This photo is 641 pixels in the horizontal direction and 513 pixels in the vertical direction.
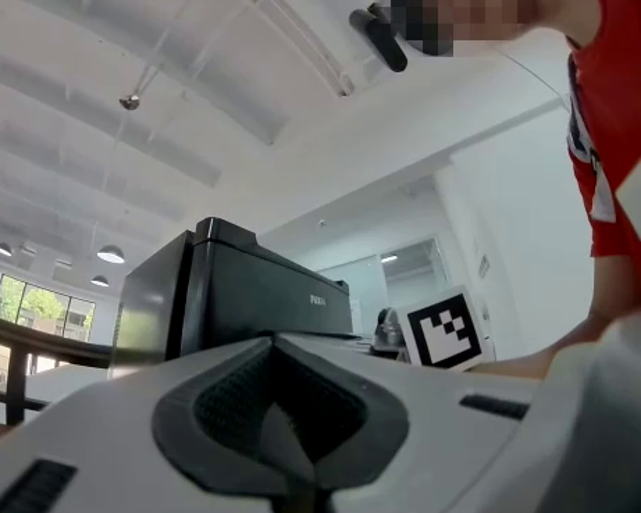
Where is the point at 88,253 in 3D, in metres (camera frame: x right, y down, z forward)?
(-6.661, 0.072, 3.825)

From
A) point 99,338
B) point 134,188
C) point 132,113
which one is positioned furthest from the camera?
point 99,338

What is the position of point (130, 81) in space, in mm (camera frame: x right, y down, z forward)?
(-2192, -2147, 1354)

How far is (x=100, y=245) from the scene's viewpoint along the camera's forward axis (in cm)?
382.9

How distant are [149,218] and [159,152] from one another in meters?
2.00

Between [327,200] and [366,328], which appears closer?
[327,200]

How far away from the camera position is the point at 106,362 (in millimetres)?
368

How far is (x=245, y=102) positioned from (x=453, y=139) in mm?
2313

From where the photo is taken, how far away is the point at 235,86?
6.159ft

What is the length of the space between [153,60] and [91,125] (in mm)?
1621

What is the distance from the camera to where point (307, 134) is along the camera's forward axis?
220.7cm

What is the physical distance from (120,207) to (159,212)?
3.137 feet

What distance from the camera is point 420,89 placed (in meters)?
1.51

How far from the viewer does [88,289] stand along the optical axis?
4114 mm

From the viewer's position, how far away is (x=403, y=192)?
353.4 cm

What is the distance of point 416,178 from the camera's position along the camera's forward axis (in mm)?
1610

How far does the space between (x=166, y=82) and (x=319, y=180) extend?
2.25 meters

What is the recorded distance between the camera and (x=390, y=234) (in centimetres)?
356.9

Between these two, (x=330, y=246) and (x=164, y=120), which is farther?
(x=330, y=246)

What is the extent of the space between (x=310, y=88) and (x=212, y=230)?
107.03 inches

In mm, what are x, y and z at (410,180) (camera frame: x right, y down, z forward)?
(747, -600, 1626)

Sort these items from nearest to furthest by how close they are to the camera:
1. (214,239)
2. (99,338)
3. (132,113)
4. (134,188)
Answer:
(214,239) < (132,113) < (134,188) < (99,338)

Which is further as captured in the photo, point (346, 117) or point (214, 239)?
point (346, 117)
